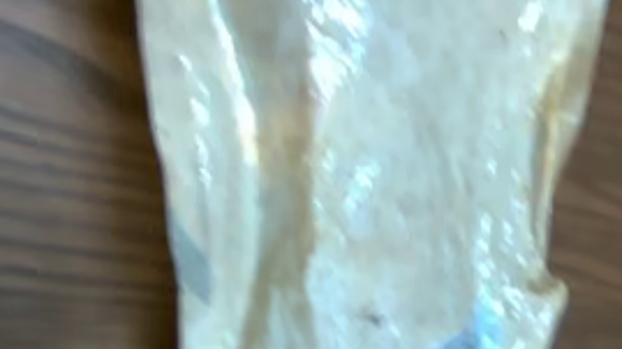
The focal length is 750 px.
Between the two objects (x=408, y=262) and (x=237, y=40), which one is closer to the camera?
(x=237, y=40)

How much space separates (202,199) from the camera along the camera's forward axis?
0.554ft

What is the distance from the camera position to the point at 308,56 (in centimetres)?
17.4

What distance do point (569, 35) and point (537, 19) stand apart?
1.6 centimetres

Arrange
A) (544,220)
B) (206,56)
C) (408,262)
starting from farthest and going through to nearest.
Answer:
(544,220) → (408,262) → (206,56)

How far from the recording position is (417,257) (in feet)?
0.644

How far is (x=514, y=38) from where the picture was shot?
0.688 ft

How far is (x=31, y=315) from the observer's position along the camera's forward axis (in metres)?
0.175

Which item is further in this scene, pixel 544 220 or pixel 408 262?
pixel 544 220

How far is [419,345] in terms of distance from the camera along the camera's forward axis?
0.653 ft

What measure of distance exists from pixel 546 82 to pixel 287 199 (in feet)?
0.308

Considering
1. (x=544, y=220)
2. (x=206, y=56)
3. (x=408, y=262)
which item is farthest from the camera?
(x=544, y=220)

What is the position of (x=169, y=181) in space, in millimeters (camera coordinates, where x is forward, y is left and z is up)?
(166, 28, -2)

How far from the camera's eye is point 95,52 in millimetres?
173

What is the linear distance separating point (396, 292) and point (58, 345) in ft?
0.256

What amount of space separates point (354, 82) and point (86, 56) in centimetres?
5.6

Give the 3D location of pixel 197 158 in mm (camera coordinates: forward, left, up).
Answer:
(167, 22, 3)

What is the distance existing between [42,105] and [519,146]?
0.411ft

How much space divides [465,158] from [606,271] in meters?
0.139

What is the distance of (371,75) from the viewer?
184 millimetres

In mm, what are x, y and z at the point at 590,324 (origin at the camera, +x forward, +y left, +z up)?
(307, -120, -65)

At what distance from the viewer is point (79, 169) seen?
0.176 meters
